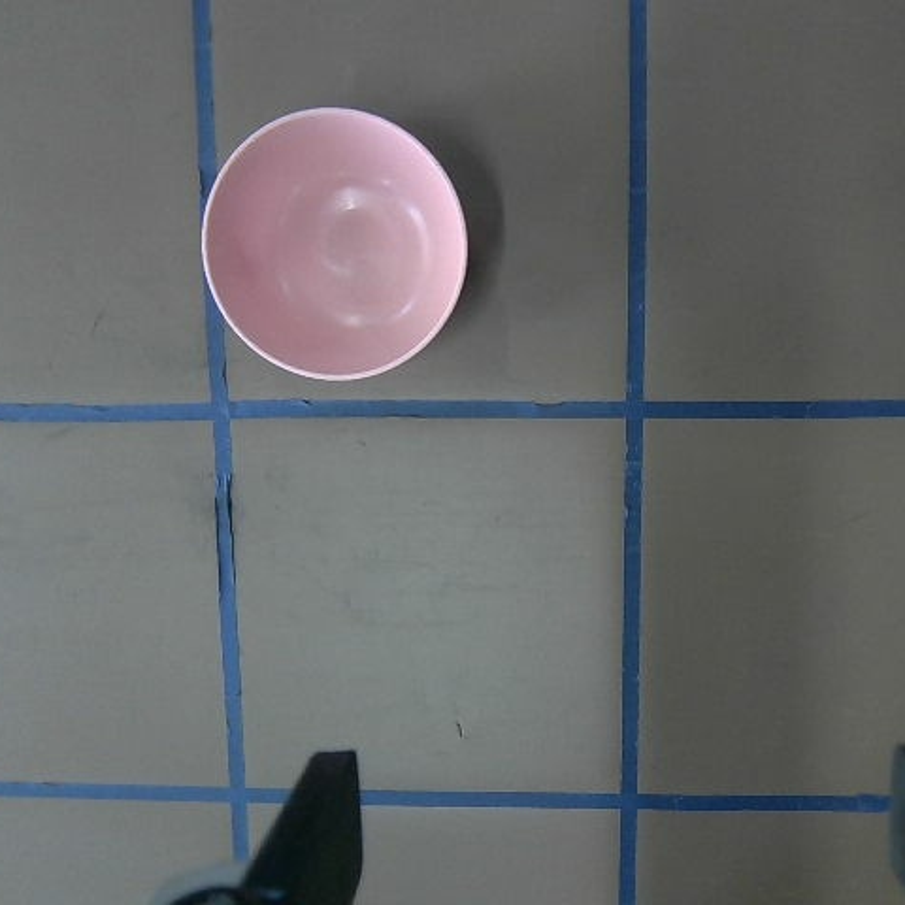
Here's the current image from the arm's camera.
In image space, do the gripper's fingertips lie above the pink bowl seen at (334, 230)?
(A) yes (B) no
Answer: (B) no
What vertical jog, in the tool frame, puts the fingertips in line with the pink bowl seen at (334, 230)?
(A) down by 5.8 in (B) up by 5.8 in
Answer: (B) up by 5.8 in
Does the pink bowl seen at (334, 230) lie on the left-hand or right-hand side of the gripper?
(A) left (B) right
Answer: (A) left
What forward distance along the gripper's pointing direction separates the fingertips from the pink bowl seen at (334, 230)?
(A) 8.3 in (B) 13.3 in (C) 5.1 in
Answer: (B) 13.3 in
